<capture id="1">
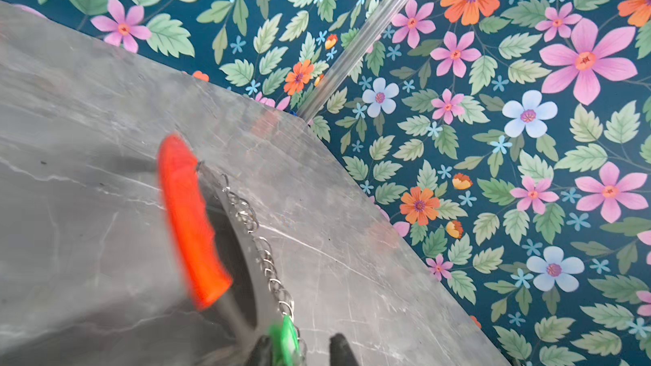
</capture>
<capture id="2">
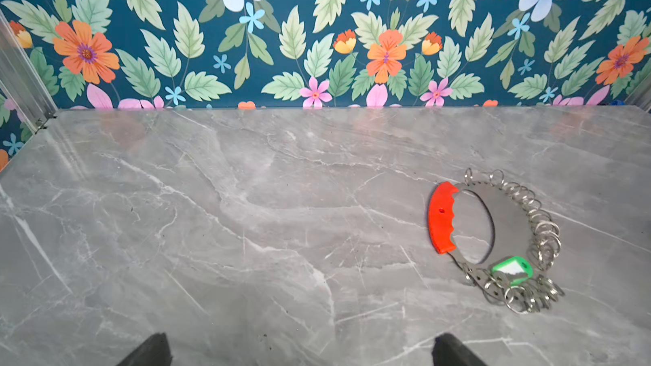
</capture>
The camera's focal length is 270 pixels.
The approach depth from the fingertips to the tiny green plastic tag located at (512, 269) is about 157mm.
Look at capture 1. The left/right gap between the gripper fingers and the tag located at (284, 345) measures 5mm left.
